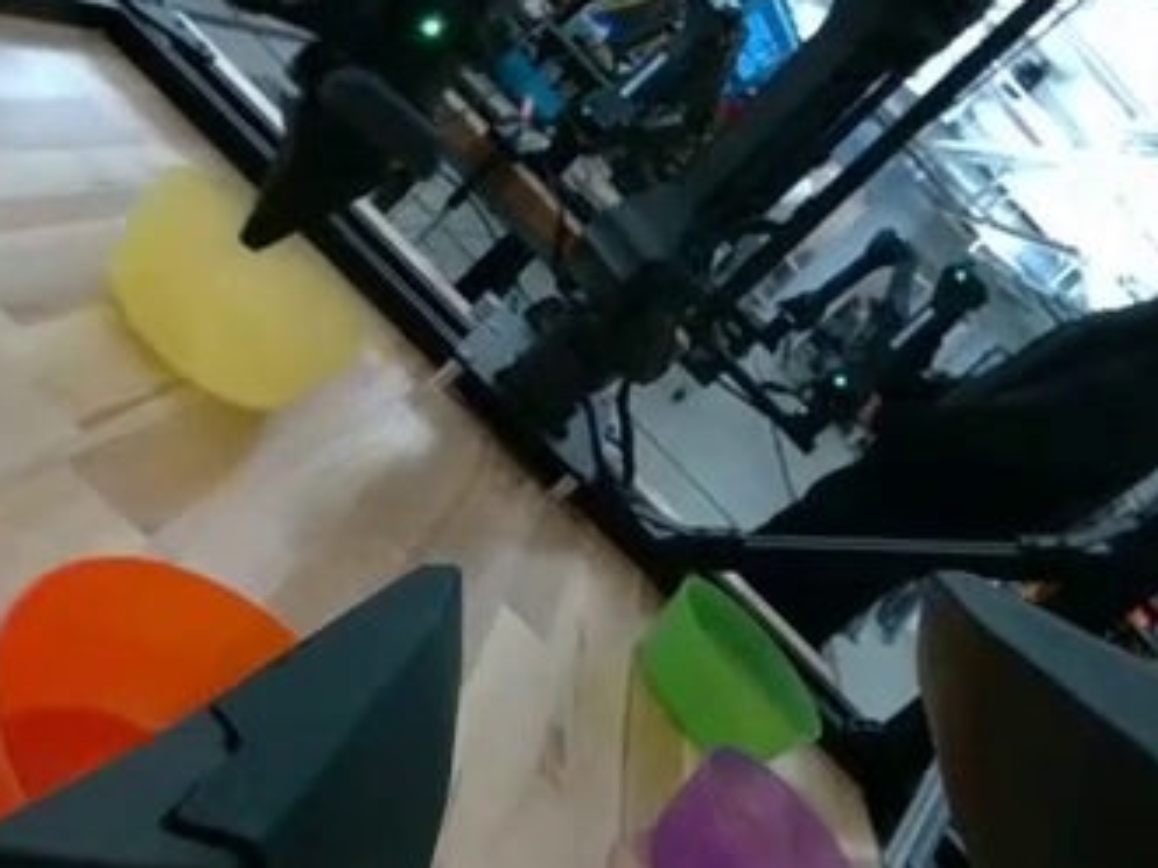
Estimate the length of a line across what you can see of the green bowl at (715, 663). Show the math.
Actual size ≈ 10.9 cm
Edge pixels: (667, 603), (780, 755)
Apparent size = √((780 - 667)² + (755 - 603)²) = 189 px
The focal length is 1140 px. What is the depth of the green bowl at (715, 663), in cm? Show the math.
Distance = focal length × actual size / apparent size = 1140 × 10.9 / 189 = 65.7 cm
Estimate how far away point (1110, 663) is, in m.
0.083
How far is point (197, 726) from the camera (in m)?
0.073
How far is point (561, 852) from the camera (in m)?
0.449
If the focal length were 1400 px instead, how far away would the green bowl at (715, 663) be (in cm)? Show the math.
Distance = focal length × actual size / apparent size = 1400 × 10.9 / 189 = 80.7 cm
